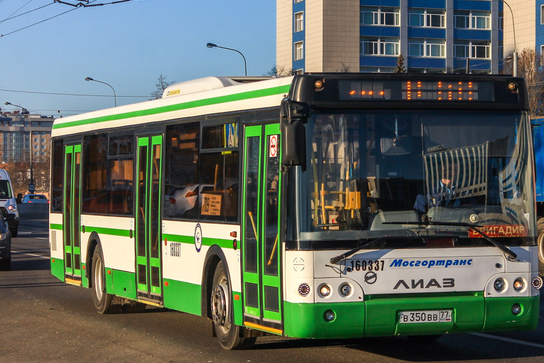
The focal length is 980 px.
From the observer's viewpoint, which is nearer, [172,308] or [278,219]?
[278,219]

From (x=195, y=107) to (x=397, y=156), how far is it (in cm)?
328

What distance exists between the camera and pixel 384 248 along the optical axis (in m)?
8.57

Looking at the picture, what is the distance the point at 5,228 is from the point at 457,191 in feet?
50.2

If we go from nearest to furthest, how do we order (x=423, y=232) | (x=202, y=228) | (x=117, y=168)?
(x=423, y=232)
(x=202, y=228)
(x=117, y=168)

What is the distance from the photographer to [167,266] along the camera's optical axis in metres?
11.6

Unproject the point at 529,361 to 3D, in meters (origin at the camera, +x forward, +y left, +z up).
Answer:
(9.41, -2.50, -1.75)

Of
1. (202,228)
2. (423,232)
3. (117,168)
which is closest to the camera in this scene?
(423,232)

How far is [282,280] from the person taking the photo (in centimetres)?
884

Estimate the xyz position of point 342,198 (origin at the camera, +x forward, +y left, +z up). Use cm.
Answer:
(855, -62, -14)

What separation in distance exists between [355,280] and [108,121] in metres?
6.36

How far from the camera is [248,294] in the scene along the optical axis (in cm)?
957

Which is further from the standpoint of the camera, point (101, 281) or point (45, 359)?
point (101, 281)

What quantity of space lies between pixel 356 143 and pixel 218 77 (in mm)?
3419

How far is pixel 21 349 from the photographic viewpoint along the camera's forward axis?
10.8 meters

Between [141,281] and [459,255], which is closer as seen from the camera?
[459,255]

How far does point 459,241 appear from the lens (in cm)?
870

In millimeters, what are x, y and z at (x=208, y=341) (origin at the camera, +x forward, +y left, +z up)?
(11091, 719, -1806)

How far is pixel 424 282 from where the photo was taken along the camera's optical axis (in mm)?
8697

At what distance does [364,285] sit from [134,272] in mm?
4803

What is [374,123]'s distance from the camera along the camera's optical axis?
869 cm

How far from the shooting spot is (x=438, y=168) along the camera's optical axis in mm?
8640

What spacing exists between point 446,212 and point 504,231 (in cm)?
58
